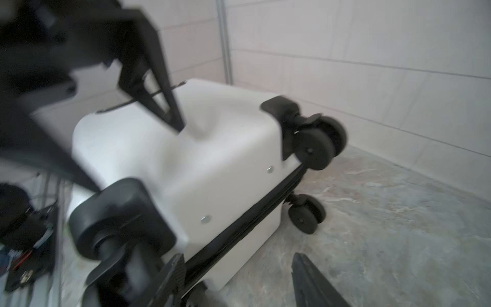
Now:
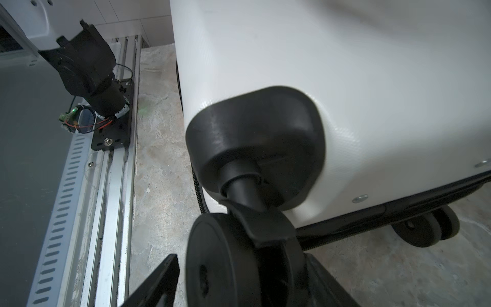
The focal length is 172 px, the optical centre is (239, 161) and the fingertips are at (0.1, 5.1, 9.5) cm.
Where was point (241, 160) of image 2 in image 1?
[105, 229]
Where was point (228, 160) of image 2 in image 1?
[95, 232]
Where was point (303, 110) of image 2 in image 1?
[134, 184]
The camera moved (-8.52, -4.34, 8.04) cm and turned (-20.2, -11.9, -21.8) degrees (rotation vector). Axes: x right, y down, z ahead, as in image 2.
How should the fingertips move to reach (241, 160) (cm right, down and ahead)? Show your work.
In image 1: (105, 229)
Lens distortion: small
Without the rotation = (105, 229) rotated by (20.2, 11.9, 21.8) degrees = (155, 123)
Shift in x = 155 − 241 = -86 px
Pixels from centre = 155 − 239 = -84 px
Depth = (focal length × move right − pixels from centre × move ahead) ÷ shift = (172 × (-8.52) − (-84) × 8.04) ÷ (-86) = (-1465.44 − (-675.36)) ÷ (-86) = -790.08 ÷ (-86) = 9.2 cm
Right of the camera = (x − centre x) × depth ÷ focal length = (241 − 239) × 9.2 ÷ 172 = 0.1 cm
Down from the camera = (y − centre y) × depth ÷ focal length = (160 − 161) × 9.2 ÷ 172 = -0.1 cm
From the fingertips = (right, down, depth) − fingertips = (0.1, -0.1, 9.2) − (0.1, 5.1, 9.5) = (0.0, -5.2, -0.3) cm
Would the fingertips close on that exact spot? no
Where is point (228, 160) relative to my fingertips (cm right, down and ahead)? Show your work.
In image 1: (95, 232)
Lens distortion: small
Without the rotation = (95, 232) rotated by (20.2, 11.9, 21.8) degrees = (147, 122)
Shift in x = 147 − 228 = -81 px
Pixels from centre = 147 − 239 = -92 px
Depth = (focal length × move right − pixels from centre × move ahead) ÷ shift = (172 × (-8.52) − (-92) × 8.04) ÷ (-81) = (-1465.44 − (-739.68)) ÷ (-81) = -725.76 ÷ (-81) = 9.0 cm
Right of the camera = (x − centre x) × depth ÷ focal length = (228 − 239) × 9.0 ÷ 172 = -0.6 cm
Down from the camera = (y − centre y) × depth ÷ focal length = (160 − 161) × 9.0 ÷ 172 = -0.1 cm
From the fingertips = (right, down, depth) − fingertips = (-0.6, -0.1, 9.0) − (0.1, 5.1, 9.5) = (-0.7, -5.2, -0.5) cm
Would the fingertips close on that exact spot? no
